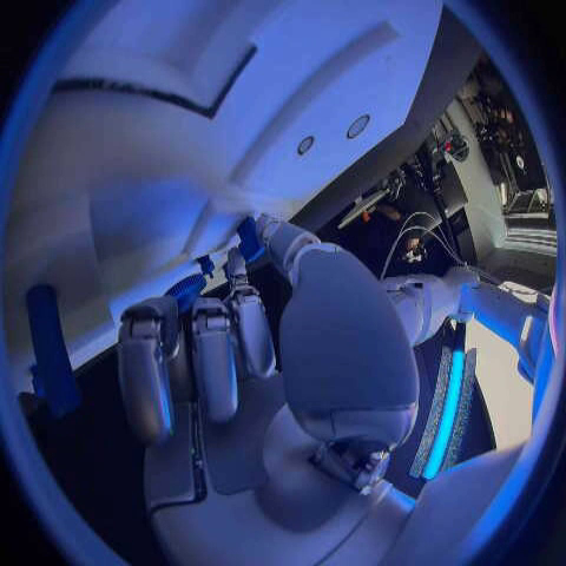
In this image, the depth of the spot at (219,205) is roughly 9.5 centimeters.
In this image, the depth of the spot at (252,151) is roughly 7.4 centimeters.
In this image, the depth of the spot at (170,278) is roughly 13.8 centimeters.
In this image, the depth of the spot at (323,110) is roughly 6.2 centimeters.
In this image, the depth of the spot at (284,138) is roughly 7.1 centimeters.
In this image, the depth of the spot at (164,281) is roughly 13.2 centimeters.
